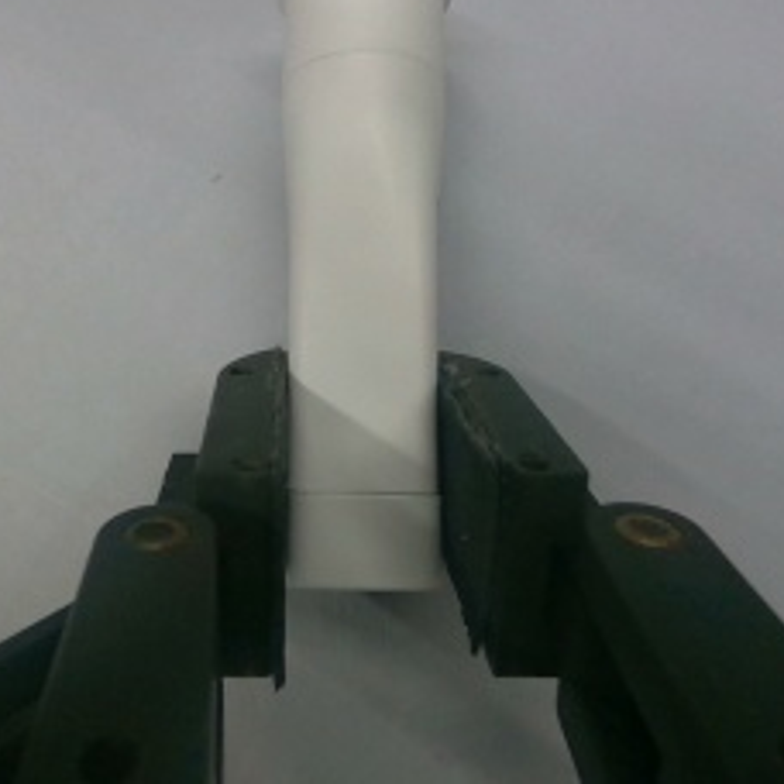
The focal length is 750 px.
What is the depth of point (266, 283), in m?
0.121
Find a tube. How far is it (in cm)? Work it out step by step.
Pixel: (359, 269)
Edges: (291, 273), (435, 275)
Size in the image = sqrt((435 - 291)^2 + (275 - 273)^2) = 144 px
Physical size: about 1.7 cm
Distance = focal length * physical size / size in the image = 750 * 1.7 / 144 = 8.9 cm
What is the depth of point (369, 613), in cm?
11.0
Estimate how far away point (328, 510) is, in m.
0.089
